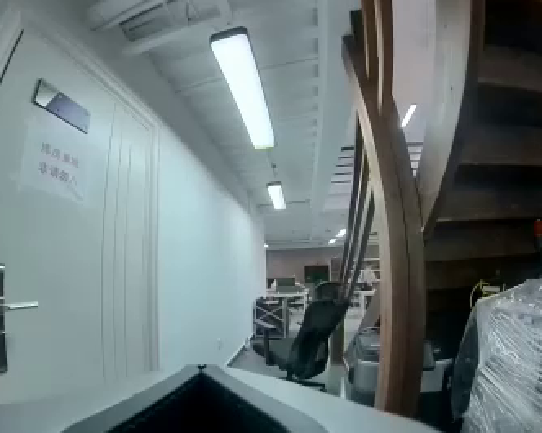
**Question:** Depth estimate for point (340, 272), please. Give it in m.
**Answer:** About 2.338m from the camera.

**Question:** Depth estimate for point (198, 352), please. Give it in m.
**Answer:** About 1.599m from the camera.

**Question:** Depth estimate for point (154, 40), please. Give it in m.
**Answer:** About 1.016m from the camera.

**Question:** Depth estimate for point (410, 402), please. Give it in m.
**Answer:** About 0.789m from the camera.

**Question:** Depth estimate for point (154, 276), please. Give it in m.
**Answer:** About 1.154m from the camera.

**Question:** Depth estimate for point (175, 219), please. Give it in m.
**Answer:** About 1.516m from the camera.

